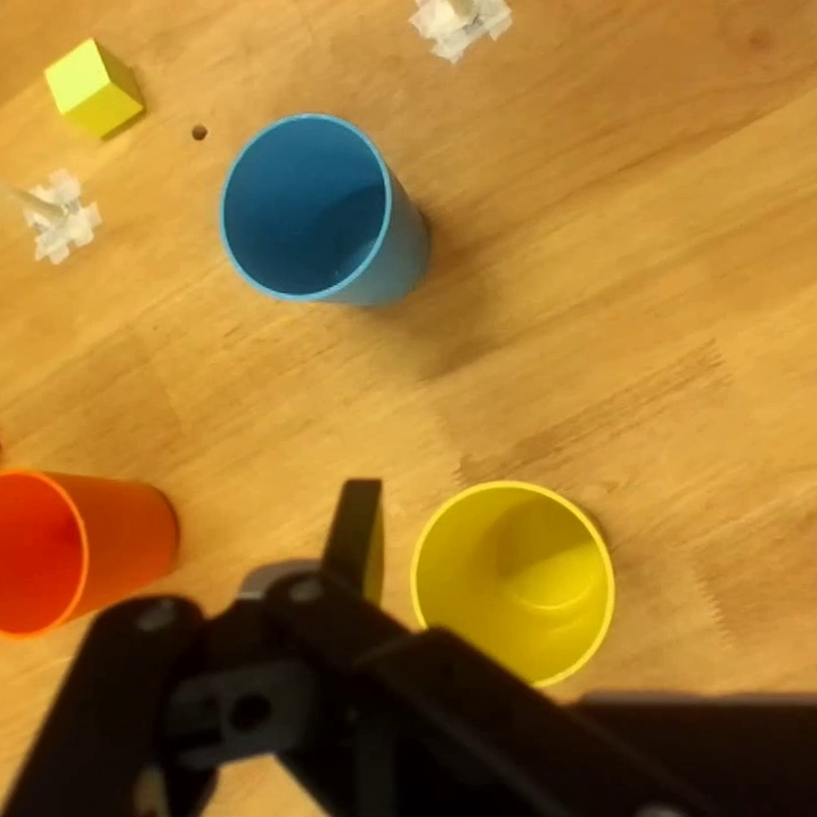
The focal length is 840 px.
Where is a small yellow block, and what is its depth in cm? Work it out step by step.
Pixel: (95, 84)
Opposite edges: (62, 114), (127, 68)
Apparent size = sqrt((127 - 62)**2 + (114 - 68)**2) = 80 px
Actual size ~ 4.3 cm
Depth = focal length * actual size / apparent size = 840 * 4.3 / 80 = 45.1 cm
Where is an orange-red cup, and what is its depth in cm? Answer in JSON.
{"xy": [45, 554], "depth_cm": 42.8}
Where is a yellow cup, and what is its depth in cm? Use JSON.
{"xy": [517, 580], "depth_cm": 39.6}
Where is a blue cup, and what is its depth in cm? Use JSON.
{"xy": [312, 211], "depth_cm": 40.5}
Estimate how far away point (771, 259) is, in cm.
36.7
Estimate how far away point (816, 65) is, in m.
0.365
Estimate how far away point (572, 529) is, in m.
0.388
